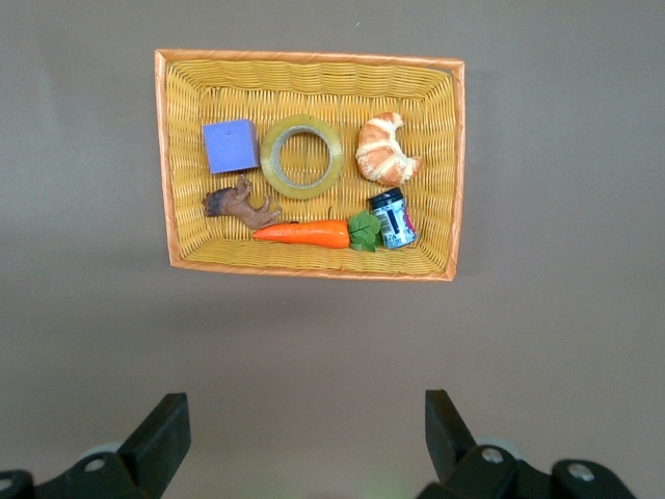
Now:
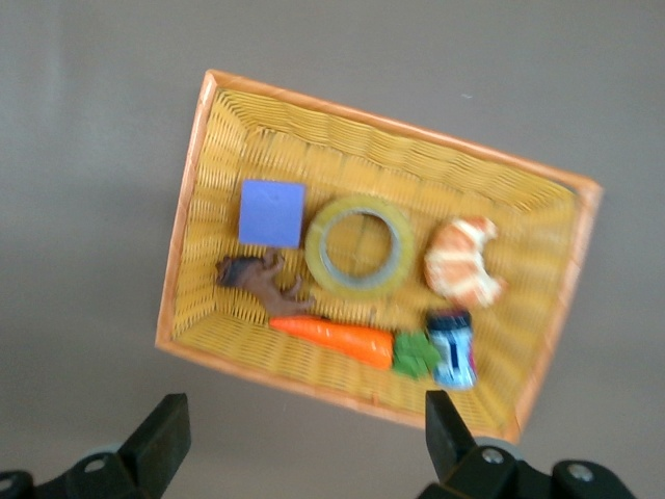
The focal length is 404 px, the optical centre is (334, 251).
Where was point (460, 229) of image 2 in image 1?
[373, 124]
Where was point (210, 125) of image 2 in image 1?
[169, 92]
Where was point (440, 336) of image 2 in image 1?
[379, 210]
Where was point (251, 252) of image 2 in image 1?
[226, 185]
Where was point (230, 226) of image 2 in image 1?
[204, 169]
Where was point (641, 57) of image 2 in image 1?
out of view
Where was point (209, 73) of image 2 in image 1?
[157, 52]
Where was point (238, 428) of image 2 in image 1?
[252, 326]
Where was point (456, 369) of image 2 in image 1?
[397, 230]
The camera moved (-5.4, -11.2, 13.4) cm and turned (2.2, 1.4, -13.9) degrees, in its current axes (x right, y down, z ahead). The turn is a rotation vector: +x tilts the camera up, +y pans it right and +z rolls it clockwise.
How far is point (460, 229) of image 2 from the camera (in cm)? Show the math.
Match in image 1: (373, 124)
Lens distortion: small
With the camera's turn undone = (373, 124) rotated by (-2.2, -1.4, 13.9) degrees = (390, 153)
Disparity in y = 153 - 229 = -76 px
Pixels from centre = 153 - 251 = -98 px
Depth = (focal length * move down - pixels from centre * move ahead) / disparity = (404 * (-11.2) - (-98) * 13.4) / (-76) = (-4524.8 - (-1313.2)) / (-76) = -3211.6 / (-76) = 42.3 cm
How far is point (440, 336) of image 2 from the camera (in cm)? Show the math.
Match in image 1: (379, 210)
Lens distortion: small
With the camera's turn undone = (379, 210) rotated by (-2.2, -1.4, 13.9) degrees = (376, 236)
Disparity in y = 236 - 336 = -100 px
Pixels from centre = 236 - 251 = -15 px
Depth = (focal length * move down - pixels from centre * move ahead) / disparity = (404 * (-11.2) - (-15) * 13.4) / (-100) = (-4524.8 - (-201)) / (-100) = -4323.8 / (-100) = 43.2 cm
